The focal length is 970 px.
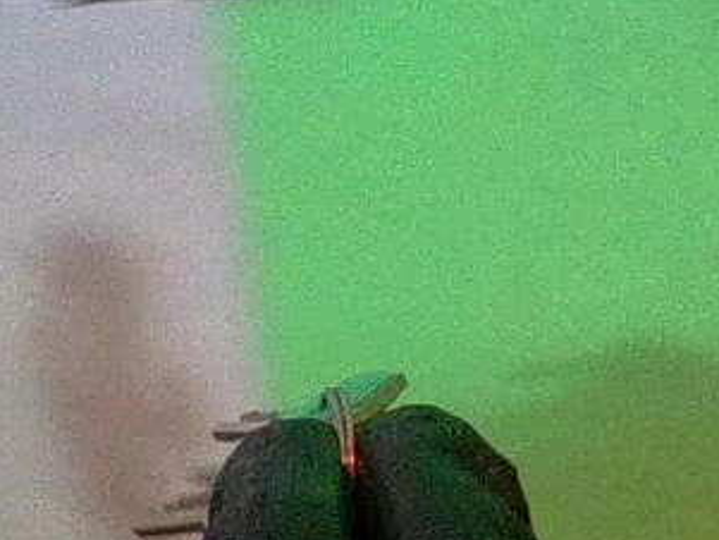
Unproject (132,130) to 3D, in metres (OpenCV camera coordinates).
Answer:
(-0.074, -0.045, 0.313)

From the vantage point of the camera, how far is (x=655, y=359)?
0.754ft

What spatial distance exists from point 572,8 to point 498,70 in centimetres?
2.2

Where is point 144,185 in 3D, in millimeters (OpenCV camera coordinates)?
(-72, -28, 323)

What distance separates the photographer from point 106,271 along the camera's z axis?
1.184 ft

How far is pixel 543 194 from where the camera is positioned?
0.231 metres

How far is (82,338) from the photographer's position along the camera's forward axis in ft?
1.290

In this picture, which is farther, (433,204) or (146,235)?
(146,235)

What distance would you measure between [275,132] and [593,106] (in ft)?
0.309

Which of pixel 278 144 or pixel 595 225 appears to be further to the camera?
pixel 278 144

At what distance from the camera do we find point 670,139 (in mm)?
207

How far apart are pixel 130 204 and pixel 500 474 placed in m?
0.264

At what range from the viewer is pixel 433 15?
22.9 centimetres

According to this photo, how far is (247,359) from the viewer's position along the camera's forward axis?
330 mm

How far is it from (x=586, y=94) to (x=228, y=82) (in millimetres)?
108

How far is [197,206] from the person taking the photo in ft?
1.018

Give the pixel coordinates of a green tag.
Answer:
(357, 397)

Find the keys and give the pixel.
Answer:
[175, 529]

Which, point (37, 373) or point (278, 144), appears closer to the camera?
point (278, 144)
